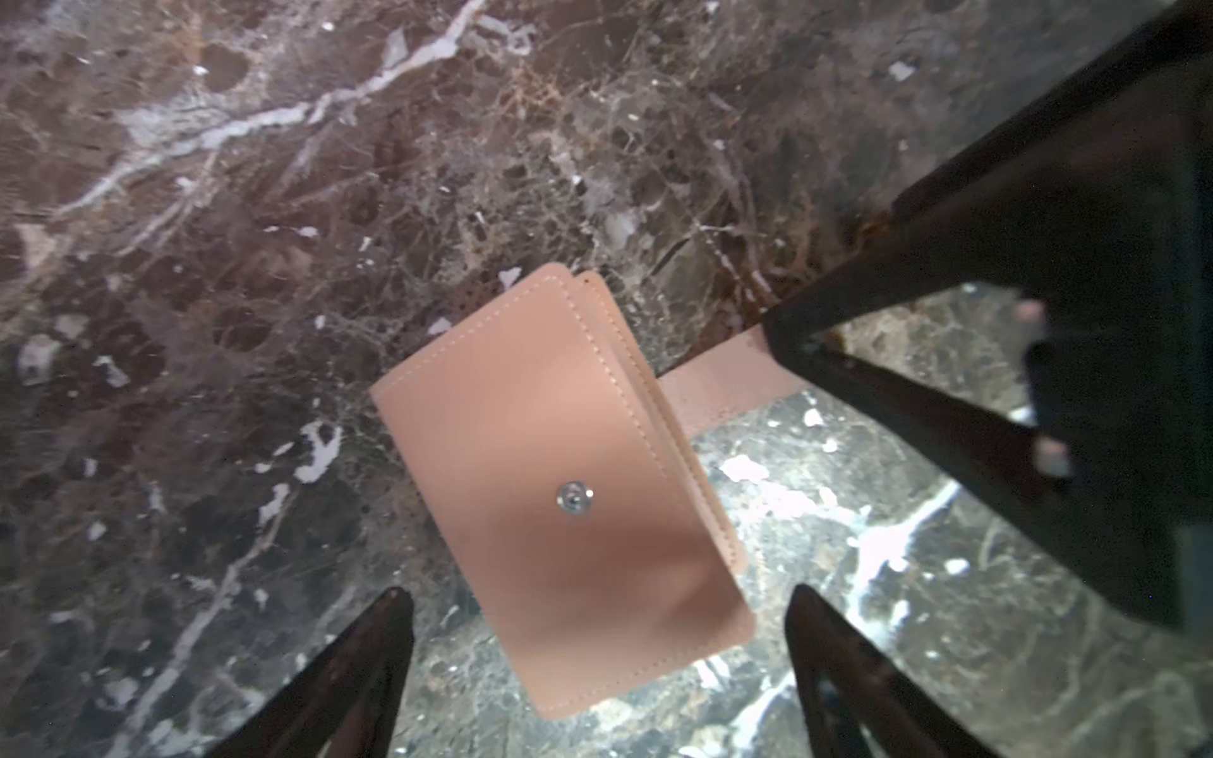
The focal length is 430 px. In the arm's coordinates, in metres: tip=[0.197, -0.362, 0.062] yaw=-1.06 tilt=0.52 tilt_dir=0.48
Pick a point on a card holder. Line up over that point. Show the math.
Card holder: pixel (524, 409)
Spot straight below the gripper: (595, 576)
Gap right in the image ≈ -0.018 m
Gap up in the image ≈ 0.041 m
Image right, in the arm's axes = (cos(yaw), sin(yaw)) = (cos(-1.06), sin(-1.06)) = (0.489, -0.872)
Image up, in the arm's axes = (-sin(yaw), cos(yaw)) = (0.872, 0.489)
Move = gap right × image right + gap up × image up = -0.018 × (0.489, -0.872) + 0.041 × (0.872, 0.489) = (0.027, 0.036) m
Goal = tip + move = (0.197, -0.362) + (0.027, 0.036) = (0.224, -0.326) m
Length of the move = √(0.027² + 0.036²) = 0.045 m
Lined up already (within 0.02 m)? 0.045 ≥ 0.02, so no
